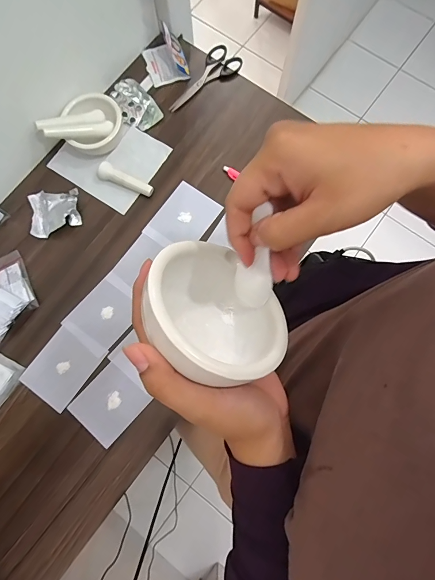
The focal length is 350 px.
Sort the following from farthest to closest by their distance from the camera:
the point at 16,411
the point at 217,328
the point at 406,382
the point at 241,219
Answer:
the point at 16,411, the point at 217,328, the point at 241,219, the point at 406,382

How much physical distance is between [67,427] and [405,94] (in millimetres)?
1729

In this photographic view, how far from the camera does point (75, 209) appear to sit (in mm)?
556

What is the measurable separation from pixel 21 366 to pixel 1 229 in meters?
0.228

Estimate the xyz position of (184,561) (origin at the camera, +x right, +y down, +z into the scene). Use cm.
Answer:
(-10.7, 88.2, 112.0)

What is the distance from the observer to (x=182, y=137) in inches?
23.22

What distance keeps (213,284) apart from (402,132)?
0.152 m

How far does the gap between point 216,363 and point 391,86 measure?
172.2 centimetres

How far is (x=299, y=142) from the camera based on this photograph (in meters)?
0.180

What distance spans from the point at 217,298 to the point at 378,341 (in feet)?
0.369

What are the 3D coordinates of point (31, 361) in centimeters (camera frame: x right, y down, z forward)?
(-27.9, 10.7, 51.9)

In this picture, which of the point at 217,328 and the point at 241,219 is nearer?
the point at 241,219

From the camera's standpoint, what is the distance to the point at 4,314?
0.502m

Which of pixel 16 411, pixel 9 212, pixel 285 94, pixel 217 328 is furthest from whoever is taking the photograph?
pixel 285 94

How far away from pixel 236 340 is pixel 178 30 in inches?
24.64

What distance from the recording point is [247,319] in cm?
25.1

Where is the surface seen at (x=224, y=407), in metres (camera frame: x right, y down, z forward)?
(0.004, 0.067, 0.198)

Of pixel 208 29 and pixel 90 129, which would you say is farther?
pixel 208 29

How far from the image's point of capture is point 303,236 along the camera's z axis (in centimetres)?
18.7

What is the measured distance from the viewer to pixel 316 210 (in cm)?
18.2

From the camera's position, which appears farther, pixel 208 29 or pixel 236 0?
pixel 236 0

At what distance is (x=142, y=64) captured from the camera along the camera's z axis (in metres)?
0.621

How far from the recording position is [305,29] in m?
1.260
